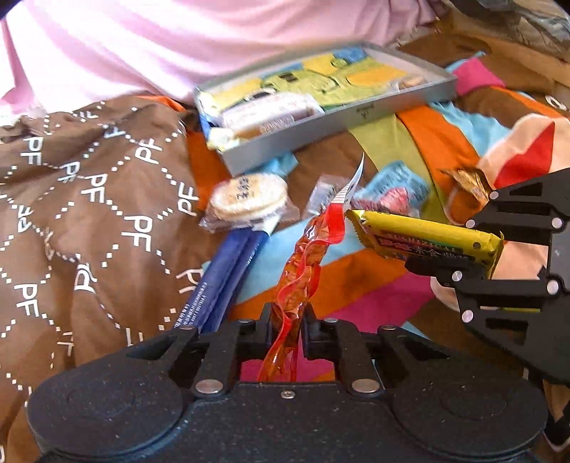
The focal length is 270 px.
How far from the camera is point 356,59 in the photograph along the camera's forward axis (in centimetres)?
41.1

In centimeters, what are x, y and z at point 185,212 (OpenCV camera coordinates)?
(-10.6, -3.5, 25.6)

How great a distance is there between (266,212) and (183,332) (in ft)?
0.50

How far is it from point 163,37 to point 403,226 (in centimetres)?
47.6

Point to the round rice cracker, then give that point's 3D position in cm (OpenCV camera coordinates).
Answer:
(247, 198), at (-3.6, -4.2, 23.1)

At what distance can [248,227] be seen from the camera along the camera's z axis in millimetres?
230

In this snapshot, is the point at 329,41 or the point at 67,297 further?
the point at 329,41

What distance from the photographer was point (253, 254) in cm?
21.4

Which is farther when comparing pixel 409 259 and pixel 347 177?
pixel 347 177

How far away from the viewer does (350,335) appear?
3.55 inches

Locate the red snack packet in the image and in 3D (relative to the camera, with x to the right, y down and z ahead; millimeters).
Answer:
(303, 267), at (7, 10, 118)

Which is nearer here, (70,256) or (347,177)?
(70,256)

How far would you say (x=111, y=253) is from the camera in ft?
0.60

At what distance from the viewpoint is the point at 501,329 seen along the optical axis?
9.7 centimetres

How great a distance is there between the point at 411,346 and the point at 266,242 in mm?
164

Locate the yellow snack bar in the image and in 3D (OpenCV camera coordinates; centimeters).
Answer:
[423,236], at (8.3, -0.6, 14.8)

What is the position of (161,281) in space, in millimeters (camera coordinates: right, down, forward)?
(-106, 29, 203)

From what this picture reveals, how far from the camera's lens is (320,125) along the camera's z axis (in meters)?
0.26

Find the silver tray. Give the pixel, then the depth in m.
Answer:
(360,114), 0.267 m

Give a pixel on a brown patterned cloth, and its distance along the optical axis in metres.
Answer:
(89,213), 0.189 metres

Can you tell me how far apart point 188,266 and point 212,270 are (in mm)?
32

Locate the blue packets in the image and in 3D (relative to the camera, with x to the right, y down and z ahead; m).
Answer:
(228, 278), at (-0.047, 0.025, 0.202)

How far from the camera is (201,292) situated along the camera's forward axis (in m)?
0.19
